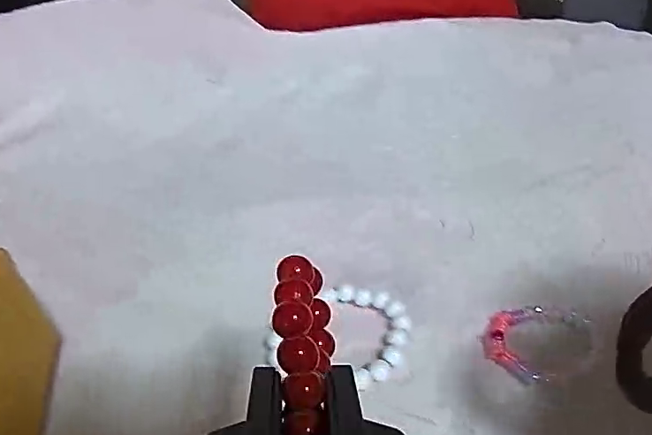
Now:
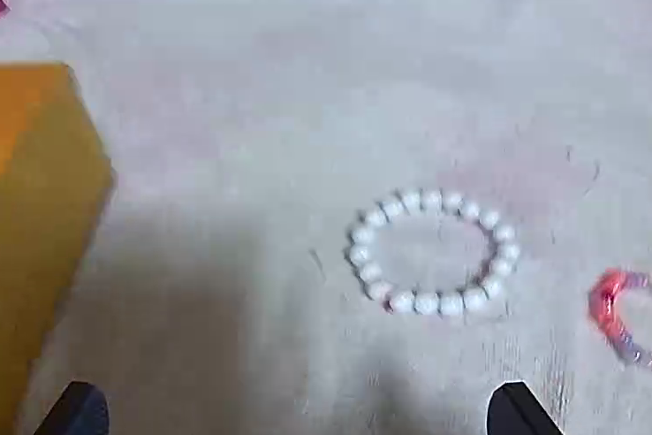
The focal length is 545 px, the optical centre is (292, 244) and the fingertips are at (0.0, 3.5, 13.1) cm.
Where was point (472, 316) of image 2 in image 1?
[380, 385]
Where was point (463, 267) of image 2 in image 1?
[365, 347]
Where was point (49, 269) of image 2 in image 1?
[22, 427]
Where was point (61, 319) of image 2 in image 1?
out of view
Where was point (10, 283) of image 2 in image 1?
out of view
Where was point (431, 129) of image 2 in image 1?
[319, 233]
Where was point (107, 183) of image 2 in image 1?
[55, 344]
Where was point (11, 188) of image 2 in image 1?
out of view
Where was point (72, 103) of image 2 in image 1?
[15, 282]
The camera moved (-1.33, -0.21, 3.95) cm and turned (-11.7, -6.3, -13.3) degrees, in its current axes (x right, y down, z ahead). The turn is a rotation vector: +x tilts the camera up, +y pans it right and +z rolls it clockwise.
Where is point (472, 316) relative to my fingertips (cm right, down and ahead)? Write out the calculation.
Same point in image 1: (380, 385)
Lens distortion: too large to triangulate
Depth by eye ≈ 19.5 cm
Right of the camera ≈ 6.7 cm
Down from the camera ≈ 2.7 cm
From the fingertips = (right, down, depth) − fingertips = (6.7, 2.7, 19.5) − (0.0, 3.5, 13.1) = (6.7, -0.8, 6.4) cm
Between the fingers? no
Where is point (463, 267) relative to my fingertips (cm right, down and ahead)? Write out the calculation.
Same point in image 1: (365, 347)
Lens distortion: too large to triangulate
Depth by eye ≈ 20.9 cm
Right of the camera ≈ 6.8 cm
Down from the camera ≈ 0.9 cm
From the fingertips = (right, down, depth) − fingertips = (6.8, 0.9, 20.9) − (0.0, 3.5, 13.1) = (6.8, -2.6, 7.8) cm
Between the fingers? no
